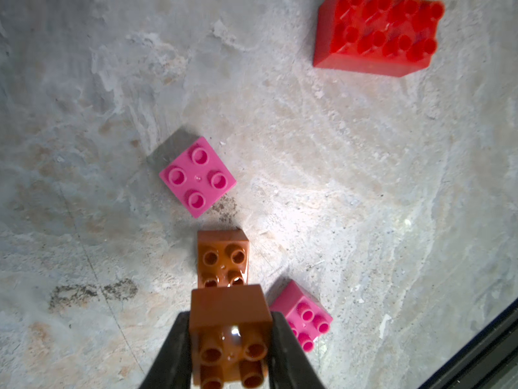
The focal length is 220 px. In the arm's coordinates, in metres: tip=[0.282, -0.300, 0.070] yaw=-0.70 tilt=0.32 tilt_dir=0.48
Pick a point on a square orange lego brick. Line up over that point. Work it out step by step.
Square orange lego brick: at (231, 333)
Going straight down, the gripper lands at: (228, 321)
Offset right in the image ≈ 0.000 m
Offset up in the image ≈ 0.006 m (measured in the arm's xy plane; from this camera angle, the point appears below the landing spot)
Image right, in the arm's axes = (cos(yaw), sin(yaw)) = (cos(-0.70), sin(-0.70)) = (0.765, -0.644)
Image up, in the arm's axes = (-sin(yaw), cos(yaw)) = (0.644, 0.765)
Move = offset right * image right + offset up * image up = 0.000 * (0.765, -0.644) + 0.006 * (0.644, 0.765) = (0.004, 0.005) m
Target = tip + move = (0.282, -0.300) + (0.004, 0.005) = (0.286, -0.295) m
Distance to move = sqrt(0.004^2 + 0.005^2) = 0.006 m
Lined up before moving (within 0.02 m)? 0.006 < 0.02, so yes
